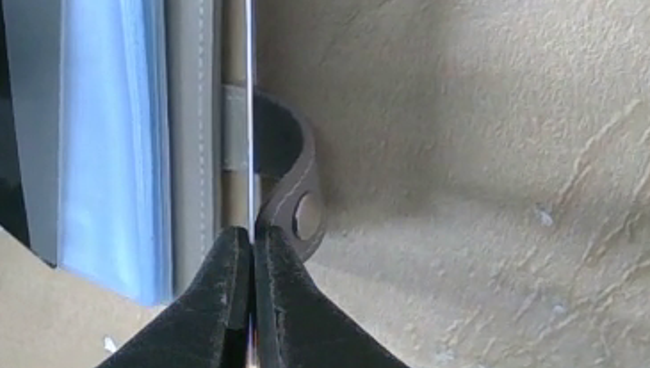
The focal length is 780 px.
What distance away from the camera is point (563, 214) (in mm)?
157

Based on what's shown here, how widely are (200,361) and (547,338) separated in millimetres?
104

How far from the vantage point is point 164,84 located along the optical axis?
17.8 centimetres

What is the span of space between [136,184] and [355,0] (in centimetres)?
7.0

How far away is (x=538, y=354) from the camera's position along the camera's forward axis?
169mm

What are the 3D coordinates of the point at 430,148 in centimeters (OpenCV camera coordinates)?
(2.2, -0.8, 16.6)

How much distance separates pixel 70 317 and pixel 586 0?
0.597 ft

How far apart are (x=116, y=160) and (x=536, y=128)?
0.099 m

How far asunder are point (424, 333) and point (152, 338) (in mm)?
102

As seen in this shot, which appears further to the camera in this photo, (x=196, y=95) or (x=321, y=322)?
(x=196, y=95)

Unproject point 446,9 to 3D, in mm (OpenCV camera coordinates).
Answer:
(24, -35, 155)

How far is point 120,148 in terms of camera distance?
7.32 inches

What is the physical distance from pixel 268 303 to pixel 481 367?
8.9cm

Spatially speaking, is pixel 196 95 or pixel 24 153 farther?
pixel 24 153

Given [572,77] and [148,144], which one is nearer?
[572,77]

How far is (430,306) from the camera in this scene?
0.178m

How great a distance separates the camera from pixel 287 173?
0.176 metres

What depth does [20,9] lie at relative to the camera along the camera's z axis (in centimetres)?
18.9

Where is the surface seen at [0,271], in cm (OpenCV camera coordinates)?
(-11.1, 3.0, 25.6)

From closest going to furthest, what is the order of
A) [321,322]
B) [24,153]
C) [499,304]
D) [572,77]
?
[321,322] → [572,77] → [499,304] → [24,153]

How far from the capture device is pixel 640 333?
0.157 meters

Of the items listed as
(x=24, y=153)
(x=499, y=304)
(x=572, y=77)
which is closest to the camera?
(x=572, y=77)

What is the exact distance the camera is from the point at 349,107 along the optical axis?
0.563ft
